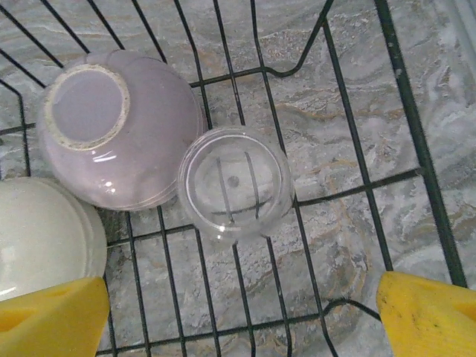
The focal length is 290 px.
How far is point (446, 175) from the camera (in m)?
0.23
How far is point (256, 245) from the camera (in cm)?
23.4
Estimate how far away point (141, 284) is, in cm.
23.8
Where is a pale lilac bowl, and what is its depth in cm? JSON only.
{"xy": [121, 118], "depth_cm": 16.1}
